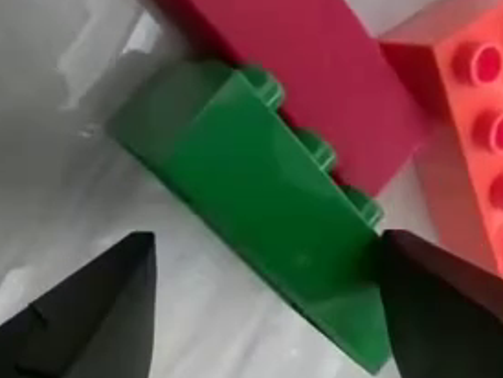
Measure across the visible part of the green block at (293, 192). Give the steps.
Physical span: about 2.4 cm
Edge pixels: (235, 254), (330, 155)
Span in pixels = sqrt((330 - 235)^2 + (254 - 155)^2) = 137 px
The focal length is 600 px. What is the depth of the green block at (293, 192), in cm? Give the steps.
Distance from the camera = focal length * physical span / span in pixels = 600 * 2.4 / 137 = 10.5 cm
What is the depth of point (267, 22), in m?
0.11
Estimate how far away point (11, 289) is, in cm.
11.8
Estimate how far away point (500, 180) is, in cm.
12.9
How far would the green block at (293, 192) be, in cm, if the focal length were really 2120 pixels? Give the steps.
Distance from the camera = focal length * physical span / span in pixels = 2120 * 2.4 / 137 = 37.1 cm
